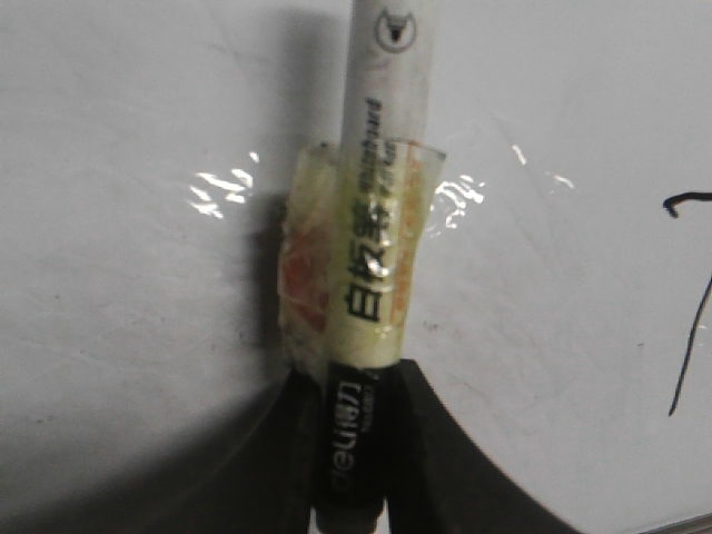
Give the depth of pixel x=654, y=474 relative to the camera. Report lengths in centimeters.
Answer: 19.2
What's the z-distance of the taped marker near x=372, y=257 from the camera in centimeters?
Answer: 9.6
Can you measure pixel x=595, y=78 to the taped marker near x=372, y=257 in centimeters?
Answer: 9.6
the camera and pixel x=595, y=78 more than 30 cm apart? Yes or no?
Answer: No.
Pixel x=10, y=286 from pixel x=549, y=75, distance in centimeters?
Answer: 13.3
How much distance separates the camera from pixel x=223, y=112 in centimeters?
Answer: 11.4
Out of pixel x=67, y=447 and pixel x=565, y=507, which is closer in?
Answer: pixel x=67, y=447
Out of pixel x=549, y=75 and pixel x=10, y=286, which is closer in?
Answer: pixel x=10, y=286
